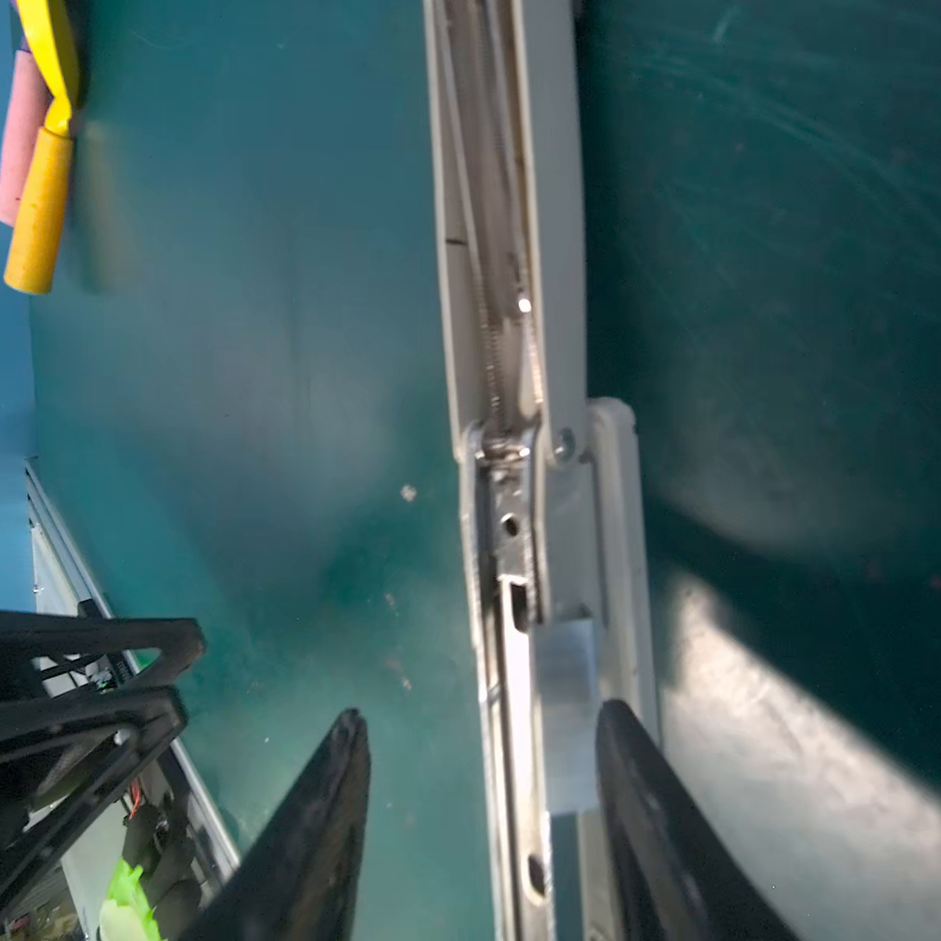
The forward offset of the staple strip located at column 563, row 692 from the gripper's fingertips along the approach axis is 0.005 meters.
To center the staple strip located at column 563, row 692 on the tool axis, the gripper moves 0.018 meters to the right and 0.003 meters up.
